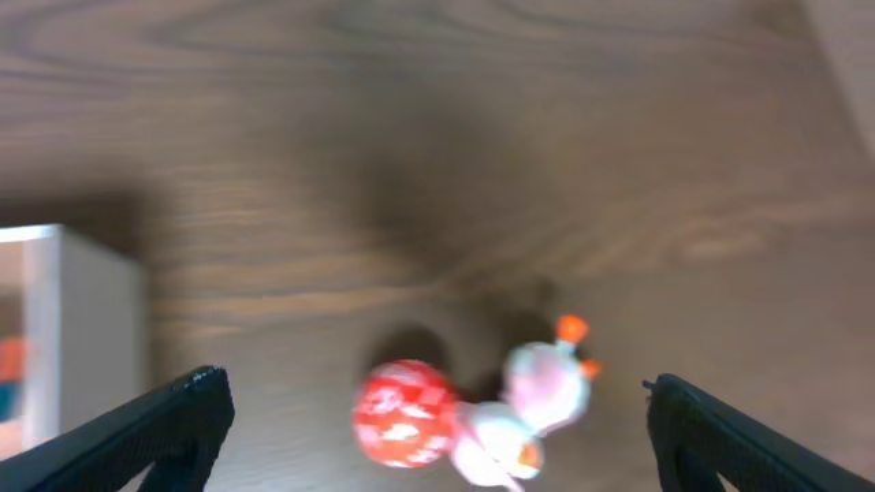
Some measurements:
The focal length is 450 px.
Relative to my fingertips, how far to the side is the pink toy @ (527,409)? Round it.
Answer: 0.06 m right
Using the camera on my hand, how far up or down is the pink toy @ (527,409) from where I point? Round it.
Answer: 0.15 m down
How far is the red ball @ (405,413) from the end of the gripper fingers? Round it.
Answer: 0.17 m
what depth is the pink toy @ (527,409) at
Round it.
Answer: 0.29 m
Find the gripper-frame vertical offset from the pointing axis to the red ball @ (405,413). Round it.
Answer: 0.12 m down
